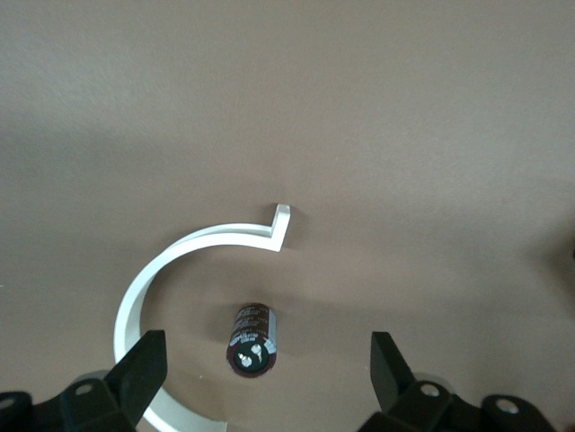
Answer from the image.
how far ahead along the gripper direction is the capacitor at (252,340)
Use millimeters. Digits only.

34

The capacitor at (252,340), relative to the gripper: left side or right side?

left

